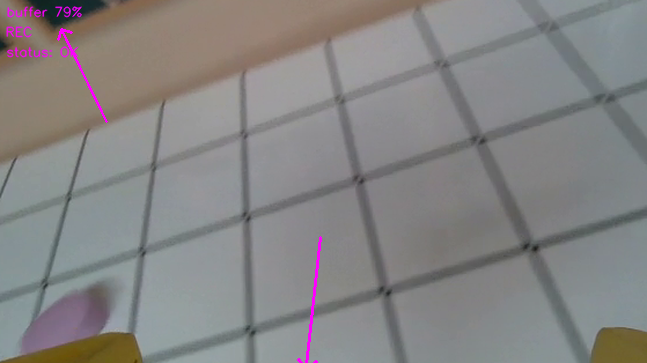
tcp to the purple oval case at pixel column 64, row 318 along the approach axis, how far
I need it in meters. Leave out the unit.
0.196
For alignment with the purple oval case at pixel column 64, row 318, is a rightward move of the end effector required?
No
